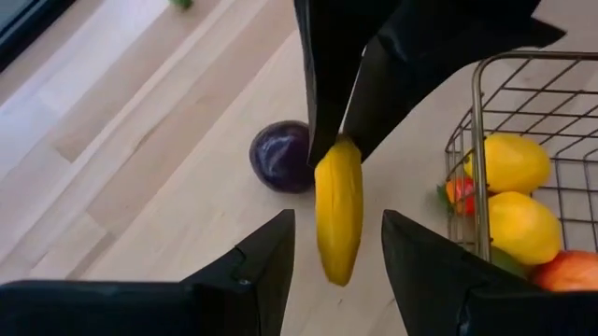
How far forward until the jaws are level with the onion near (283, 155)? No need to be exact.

Moving straight along its axis, the tool tip reaches the level of the onion near (283, 155) after 0.14 m.

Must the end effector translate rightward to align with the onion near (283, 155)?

no

